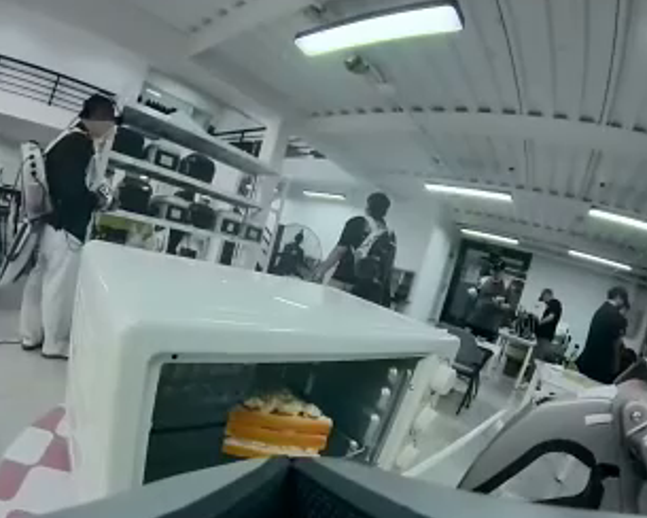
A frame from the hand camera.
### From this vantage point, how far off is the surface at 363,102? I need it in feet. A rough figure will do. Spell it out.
Eleven feet.

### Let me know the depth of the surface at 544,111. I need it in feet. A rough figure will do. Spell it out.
Nine feet.

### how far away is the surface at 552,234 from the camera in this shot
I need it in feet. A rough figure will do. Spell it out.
Fifteen feet.

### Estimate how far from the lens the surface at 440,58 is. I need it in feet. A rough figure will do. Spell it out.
Eight feet.

